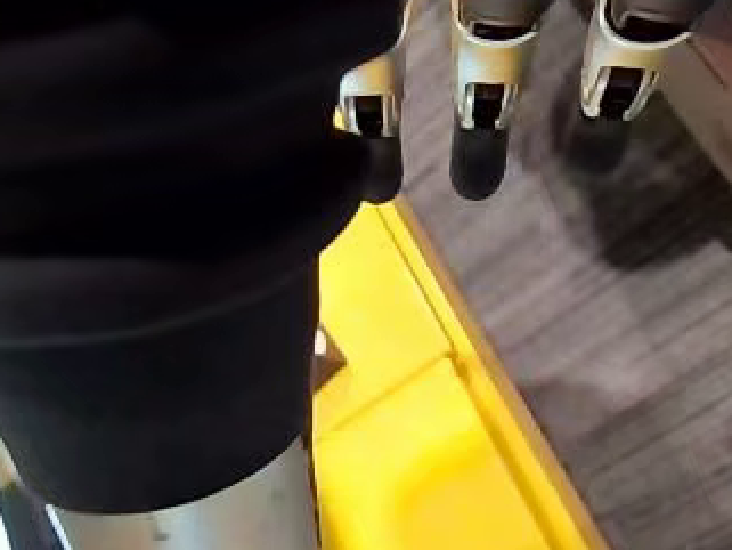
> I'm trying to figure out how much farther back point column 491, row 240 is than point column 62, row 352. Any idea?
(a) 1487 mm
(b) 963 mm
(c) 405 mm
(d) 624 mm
(d) 624 mm
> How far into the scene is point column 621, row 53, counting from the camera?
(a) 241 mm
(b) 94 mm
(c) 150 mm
(c) 150 mm
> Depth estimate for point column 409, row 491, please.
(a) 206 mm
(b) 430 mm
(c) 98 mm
(b) 430 mm
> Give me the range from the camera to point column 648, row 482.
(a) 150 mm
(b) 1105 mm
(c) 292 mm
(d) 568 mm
(d) 568 mm
